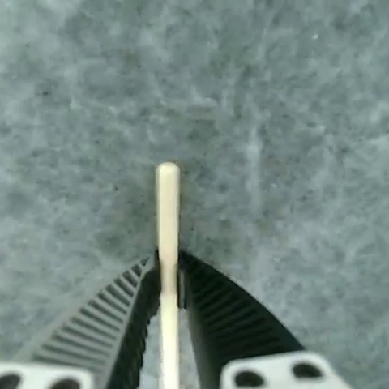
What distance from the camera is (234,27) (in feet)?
0.257

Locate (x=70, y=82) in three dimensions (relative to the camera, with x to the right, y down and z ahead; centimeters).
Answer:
(-2.8, -2.5, 8.3)

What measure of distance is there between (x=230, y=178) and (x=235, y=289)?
0.097 ft

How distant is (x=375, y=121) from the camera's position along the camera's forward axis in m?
0.090

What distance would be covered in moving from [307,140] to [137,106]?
43 mm

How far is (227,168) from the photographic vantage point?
9.5cm

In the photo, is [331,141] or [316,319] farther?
[316,319]

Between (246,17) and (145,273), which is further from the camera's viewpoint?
(145,273)

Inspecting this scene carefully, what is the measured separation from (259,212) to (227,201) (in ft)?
0.036

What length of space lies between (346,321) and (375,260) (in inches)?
1.03

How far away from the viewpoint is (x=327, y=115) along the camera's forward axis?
3.50 inches

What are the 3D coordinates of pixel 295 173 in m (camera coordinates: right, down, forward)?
(0.027, -0.006, 0.096)

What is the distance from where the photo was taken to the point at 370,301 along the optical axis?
121mm

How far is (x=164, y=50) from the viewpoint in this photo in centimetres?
8.0

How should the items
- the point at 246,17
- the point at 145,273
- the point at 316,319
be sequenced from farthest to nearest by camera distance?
the point at 316,319 → the point at 145,273 → the point at 246,17

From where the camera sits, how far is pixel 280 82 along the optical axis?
8.5cm

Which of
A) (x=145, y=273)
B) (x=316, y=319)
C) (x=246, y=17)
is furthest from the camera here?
(x=316, y=319)

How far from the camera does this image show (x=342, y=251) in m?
0.110

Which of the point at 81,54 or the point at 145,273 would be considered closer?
the point at 81,54

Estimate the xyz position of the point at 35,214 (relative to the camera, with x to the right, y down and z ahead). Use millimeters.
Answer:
(-44, 5, 101)

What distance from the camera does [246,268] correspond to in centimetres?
11.0

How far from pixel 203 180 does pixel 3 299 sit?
7.6cm

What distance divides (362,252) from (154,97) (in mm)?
76
